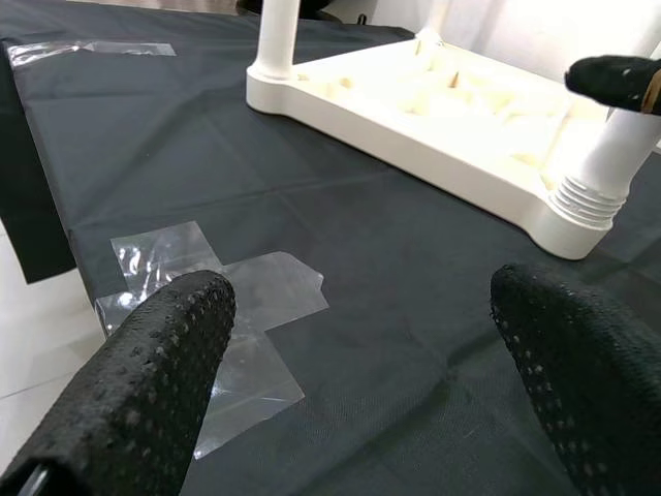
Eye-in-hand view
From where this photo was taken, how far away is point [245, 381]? It's roughly 19.2 cm from the lens.
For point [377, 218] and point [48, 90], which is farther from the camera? The more distant is point [48, 90].
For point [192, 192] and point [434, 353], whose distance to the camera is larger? I think point [192, 192].
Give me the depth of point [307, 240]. 28.5 cm, roughly.
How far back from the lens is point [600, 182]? Roughly 30.2 cm from the viewpoint.
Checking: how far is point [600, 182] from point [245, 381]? Roughly 28.1 cm in a straight line.
